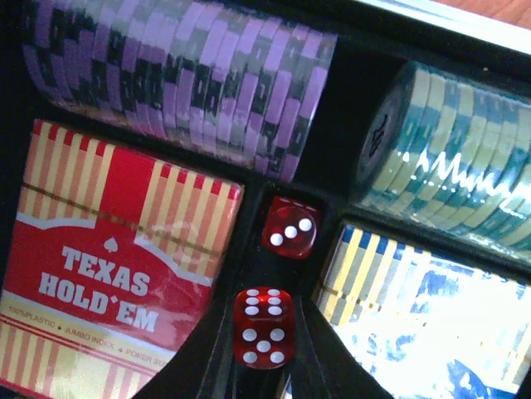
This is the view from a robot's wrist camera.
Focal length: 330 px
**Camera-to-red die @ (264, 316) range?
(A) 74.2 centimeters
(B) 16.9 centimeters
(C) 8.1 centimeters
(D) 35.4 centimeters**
C

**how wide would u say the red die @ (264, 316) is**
1.3 centimeters

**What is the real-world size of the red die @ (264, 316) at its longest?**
2.0 centimeters

